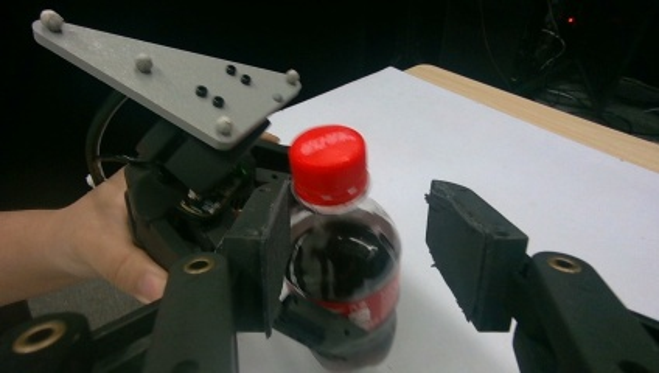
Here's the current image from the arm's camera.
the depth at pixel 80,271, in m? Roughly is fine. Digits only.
0.19

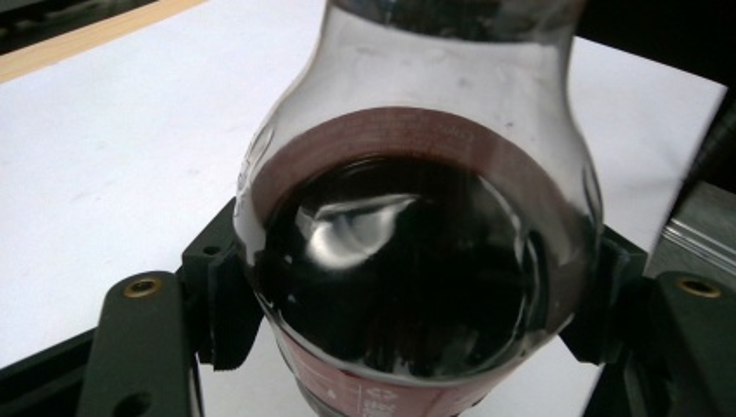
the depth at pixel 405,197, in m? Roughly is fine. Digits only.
0.07

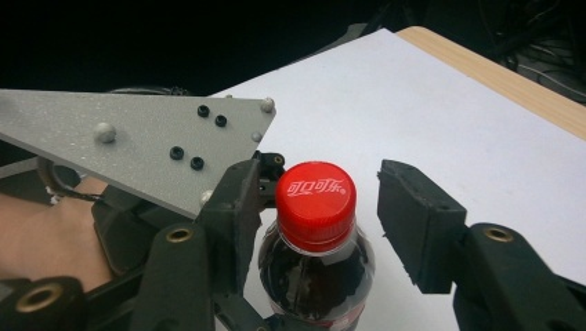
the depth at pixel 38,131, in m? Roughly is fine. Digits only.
0.08

